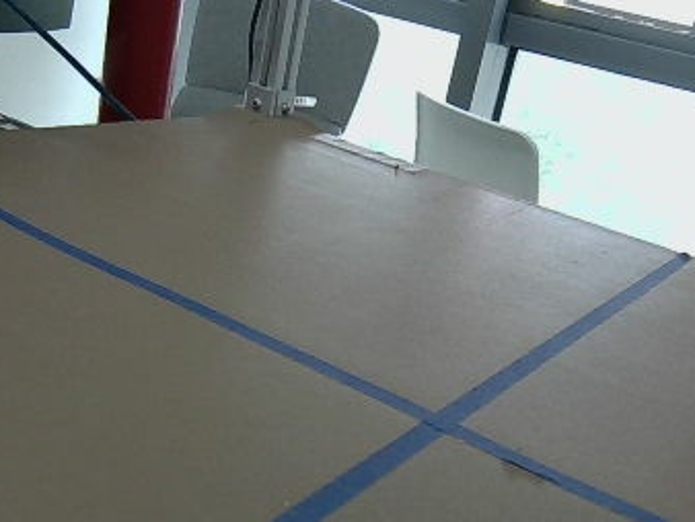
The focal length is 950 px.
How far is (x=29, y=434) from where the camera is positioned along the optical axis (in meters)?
0.304

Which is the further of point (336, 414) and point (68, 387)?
point (336, 414)

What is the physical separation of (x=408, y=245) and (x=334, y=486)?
29.4 centimetres

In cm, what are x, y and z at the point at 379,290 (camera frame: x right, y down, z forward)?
(1.7, 1.6, 50.1)

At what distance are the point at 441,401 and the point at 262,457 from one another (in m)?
0.097

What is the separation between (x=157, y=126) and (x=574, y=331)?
1.279 ft

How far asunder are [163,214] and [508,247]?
230mm

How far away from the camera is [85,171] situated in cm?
59.5

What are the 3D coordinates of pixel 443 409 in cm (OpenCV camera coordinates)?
(3.9, 6.1, 38.4)

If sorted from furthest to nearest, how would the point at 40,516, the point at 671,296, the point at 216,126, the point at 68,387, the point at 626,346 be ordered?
the point at 216,126, the point at 671,296, the point at 626,346, the point at 68,387, the point at 40,516

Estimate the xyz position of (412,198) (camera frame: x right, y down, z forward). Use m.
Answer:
(0.048, -0.046, 0.705)

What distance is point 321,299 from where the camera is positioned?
473 millimetres

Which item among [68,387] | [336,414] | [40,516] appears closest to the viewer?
[40,516]

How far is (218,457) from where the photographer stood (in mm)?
315

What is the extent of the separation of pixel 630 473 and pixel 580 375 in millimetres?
90

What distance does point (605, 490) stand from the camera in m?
0.348

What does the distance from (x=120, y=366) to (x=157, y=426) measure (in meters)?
0.045

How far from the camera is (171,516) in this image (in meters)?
0.278

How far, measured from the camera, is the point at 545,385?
0.428 m

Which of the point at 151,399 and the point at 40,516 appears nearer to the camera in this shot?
the point at 40,516

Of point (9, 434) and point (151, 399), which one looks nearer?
point (9, 434)

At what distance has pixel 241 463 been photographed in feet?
1.030

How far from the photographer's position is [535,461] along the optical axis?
1.173 ft
